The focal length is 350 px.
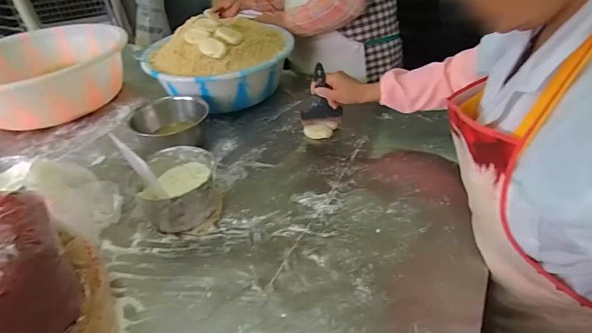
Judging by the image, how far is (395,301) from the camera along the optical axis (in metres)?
0.506

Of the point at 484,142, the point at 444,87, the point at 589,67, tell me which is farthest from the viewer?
the point at 444,87

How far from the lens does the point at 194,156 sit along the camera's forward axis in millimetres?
701

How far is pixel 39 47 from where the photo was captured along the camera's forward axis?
112.9 centimetres

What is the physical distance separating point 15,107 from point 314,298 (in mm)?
864

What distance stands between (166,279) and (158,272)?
0.022 meters

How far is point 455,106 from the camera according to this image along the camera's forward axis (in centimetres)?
52.2

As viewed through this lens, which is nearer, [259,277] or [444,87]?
[259,277]

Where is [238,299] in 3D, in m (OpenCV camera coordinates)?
(-0.086, 0.199, 0.527)

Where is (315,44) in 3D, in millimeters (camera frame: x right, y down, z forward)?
(63, -386, 1111)

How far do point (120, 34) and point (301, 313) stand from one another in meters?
0.951

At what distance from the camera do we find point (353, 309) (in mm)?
500

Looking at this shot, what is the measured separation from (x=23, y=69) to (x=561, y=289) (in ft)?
4.727

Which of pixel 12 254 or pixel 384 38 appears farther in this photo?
pixel 384 38

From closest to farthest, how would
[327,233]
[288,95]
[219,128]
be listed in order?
1. [327,233]
2. [219,128]
3. [288,95]

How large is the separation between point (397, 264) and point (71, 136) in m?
0.852

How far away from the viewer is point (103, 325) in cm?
46.4

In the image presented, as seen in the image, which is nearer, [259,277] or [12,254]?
[12,254]

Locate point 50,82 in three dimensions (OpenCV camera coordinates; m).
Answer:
(-0.592, -0.203, 0.849)

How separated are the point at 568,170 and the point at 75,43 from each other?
140.2 cm

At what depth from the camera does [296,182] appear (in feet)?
2.358

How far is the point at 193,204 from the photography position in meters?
0.615

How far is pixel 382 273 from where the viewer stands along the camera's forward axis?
0.540 m
